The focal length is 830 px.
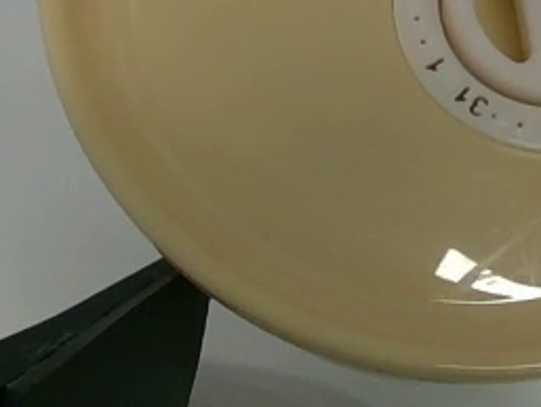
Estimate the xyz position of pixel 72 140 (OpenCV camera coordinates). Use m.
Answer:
(-0.063, -0.021, 0.288)

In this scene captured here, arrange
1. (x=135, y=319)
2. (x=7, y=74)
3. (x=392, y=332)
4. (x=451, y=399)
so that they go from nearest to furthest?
(x=392, y=332)
(x=135, y=319)
(x=451, y=399)
(x=7, y=74)

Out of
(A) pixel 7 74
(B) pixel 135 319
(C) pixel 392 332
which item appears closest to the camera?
(C) pixel 392 332

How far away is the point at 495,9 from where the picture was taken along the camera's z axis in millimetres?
107

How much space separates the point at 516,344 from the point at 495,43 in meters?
0.04

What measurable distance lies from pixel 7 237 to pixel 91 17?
18.9cm

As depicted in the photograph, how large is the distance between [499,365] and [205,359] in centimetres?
17.8

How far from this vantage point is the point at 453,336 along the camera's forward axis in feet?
0.31

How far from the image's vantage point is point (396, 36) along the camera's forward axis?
0.11 metres

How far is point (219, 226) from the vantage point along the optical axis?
0.10 metres

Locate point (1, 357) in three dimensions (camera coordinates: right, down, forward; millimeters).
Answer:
(-31, 18, 105)

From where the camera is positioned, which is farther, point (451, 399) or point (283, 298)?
point (451, 399)

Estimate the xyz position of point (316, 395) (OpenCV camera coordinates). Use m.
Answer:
(0.014, 0.057, 0.250)

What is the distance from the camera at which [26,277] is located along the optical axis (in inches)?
11.07

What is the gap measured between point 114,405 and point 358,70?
56mm

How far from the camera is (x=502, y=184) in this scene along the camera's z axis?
0.327 feet

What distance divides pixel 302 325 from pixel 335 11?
0.136 ft

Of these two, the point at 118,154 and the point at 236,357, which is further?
the point at 236,357

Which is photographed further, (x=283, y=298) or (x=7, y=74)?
(x=7, y=74)

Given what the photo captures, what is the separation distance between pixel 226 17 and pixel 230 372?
16.6cm

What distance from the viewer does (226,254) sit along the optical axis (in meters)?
0.10

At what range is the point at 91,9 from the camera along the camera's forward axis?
11.0 centimetres

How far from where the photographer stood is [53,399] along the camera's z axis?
102 mm
